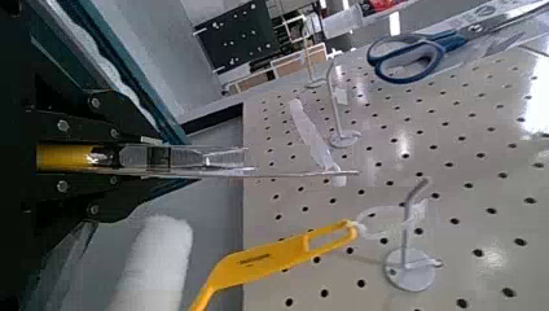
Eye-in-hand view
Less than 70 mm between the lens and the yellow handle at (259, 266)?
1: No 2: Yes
1
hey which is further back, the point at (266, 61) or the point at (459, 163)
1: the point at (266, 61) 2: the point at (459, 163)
1
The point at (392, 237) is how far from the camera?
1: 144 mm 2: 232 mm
2
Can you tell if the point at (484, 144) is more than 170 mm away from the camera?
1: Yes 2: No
1
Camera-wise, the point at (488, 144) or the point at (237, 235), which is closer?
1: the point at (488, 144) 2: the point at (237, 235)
1
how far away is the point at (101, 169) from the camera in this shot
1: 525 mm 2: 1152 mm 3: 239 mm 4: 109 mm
4
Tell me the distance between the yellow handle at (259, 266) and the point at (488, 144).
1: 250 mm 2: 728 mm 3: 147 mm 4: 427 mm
1
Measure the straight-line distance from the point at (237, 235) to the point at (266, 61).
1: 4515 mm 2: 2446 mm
1
